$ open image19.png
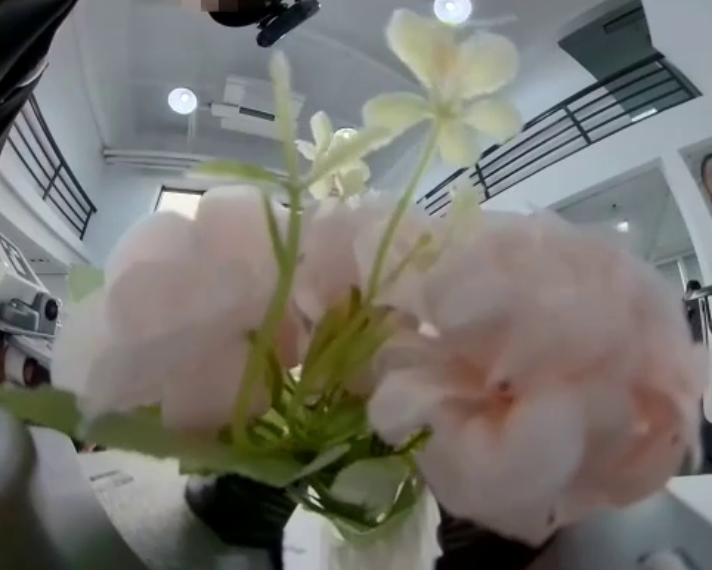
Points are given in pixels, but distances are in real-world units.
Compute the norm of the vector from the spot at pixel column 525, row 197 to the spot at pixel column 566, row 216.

approximately 88 cm

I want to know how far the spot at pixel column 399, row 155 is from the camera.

approximately 481 cm

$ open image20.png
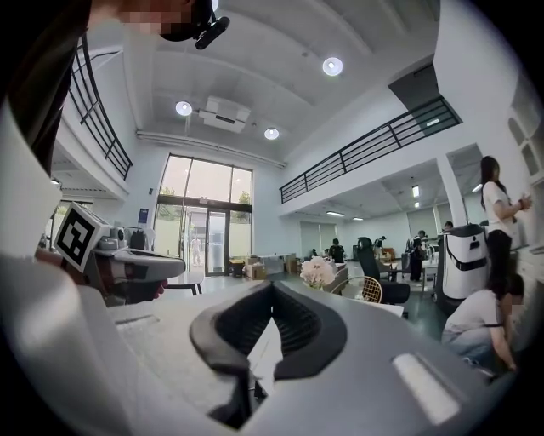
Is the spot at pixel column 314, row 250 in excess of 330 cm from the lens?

yes

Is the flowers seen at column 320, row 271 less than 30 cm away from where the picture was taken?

no

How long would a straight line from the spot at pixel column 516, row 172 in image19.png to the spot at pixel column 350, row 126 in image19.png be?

approximately 386 cm

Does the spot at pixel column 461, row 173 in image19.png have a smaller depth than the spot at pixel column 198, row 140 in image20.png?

yes

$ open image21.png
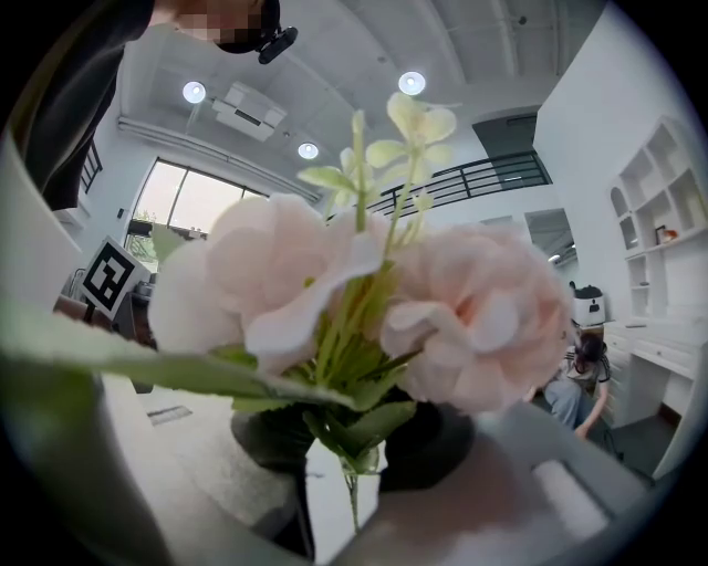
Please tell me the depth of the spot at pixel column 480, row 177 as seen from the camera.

approximately 251 cm

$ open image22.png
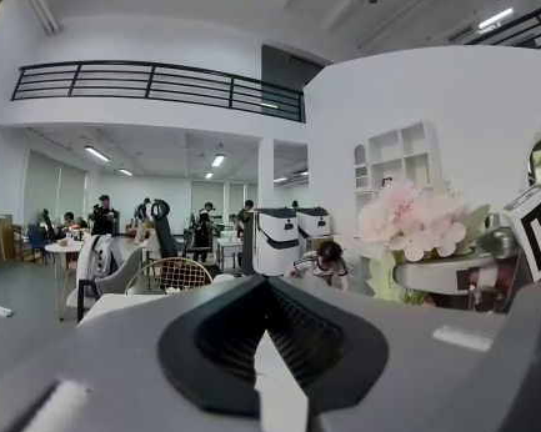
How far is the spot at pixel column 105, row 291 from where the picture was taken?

approximately 92 cm

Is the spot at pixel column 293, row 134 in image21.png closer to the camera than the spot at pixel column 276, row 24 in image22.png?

no

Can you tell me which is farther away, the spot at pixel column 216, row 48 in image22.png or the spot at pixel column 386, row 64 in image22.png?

the spot at pixel column 216, row 48 in image22.png

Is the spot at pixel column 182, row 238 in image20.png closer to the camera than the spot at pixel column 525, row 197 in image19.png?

no

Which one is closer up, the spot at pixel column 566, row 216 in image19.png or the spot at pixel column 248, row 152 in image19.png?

the spot at pixel column 566, row 216 in image19.png

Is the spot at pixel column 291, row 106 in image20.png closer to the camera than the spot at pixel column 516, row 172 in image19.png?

no

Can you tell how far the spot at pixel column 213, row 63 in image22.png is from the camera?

approximately 301 cm

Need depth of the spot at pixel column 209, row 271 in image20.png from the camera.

approximately 423 cm

